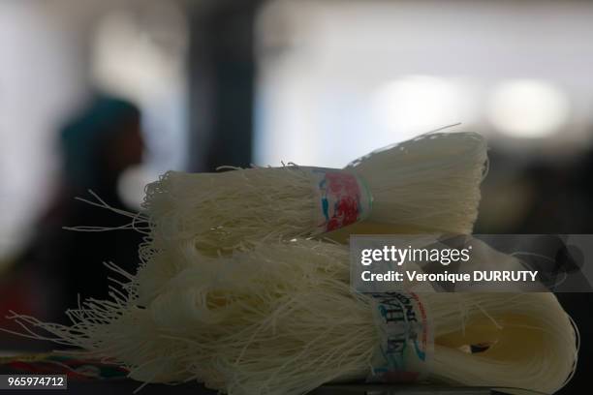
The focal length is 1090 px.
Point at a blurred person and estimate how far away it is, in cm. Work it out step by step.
Location: (82, 173)
Edge pixels: (57, 320), (115, 98)
Size in pixels = √((115 − 57)² + (320 − 98)²) = 229 px
Real size ≈ 70.0 cm
Distance = focal length × real size ÷ size in pixels = 1090 × 70.0 ÷ 229 = 333.2 cm
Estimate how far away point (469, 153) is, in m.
2.220
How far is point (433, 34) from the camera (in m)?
3.335
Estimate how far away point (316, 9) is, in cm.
358.9
